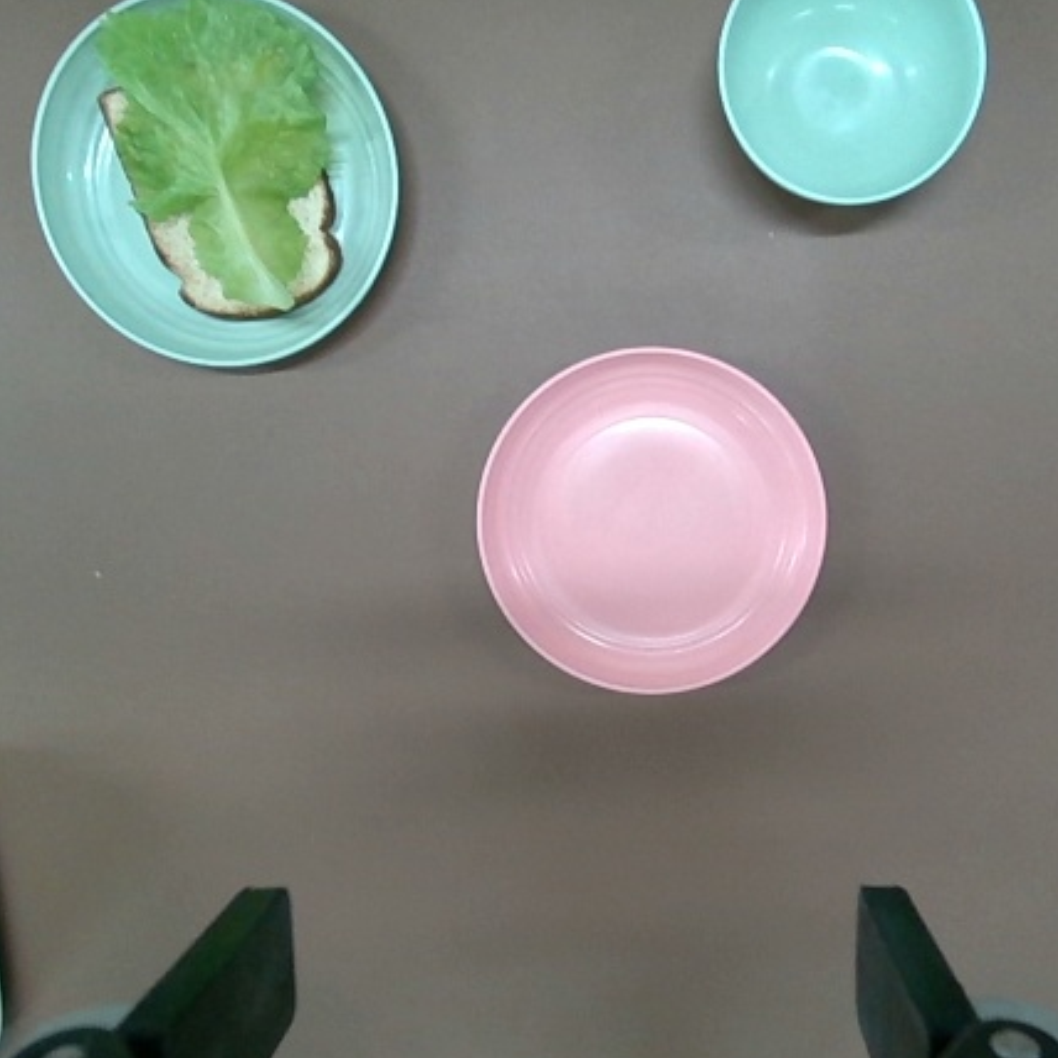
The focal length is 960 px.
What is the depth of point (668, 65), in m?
0.527
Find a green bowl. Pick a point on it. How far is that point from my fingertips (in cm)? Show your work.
Where the fingertips would meet: at (578, 909), depth ≈ 16.4 cm
Green bowl: at (854, 48), depth ≈ 51.4 cm
Ahead = object depth − fingertip depth = 51.4 − 16.4 = 35.0 cm
Right of the fingertips ≈ 12.7 cm
Down from the fingertips ≈ -33.2 cm
Straight-line distance = √(ahead² + right² + down²) = √(35.0² + 12.7² + (-33.2)²) = 49.9 cm
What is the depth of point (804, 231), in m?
0.540
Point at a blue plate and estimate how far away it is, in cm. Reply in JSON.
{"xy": [95, 233], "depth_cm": 53.2}
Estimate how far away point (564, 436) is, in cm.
55.1
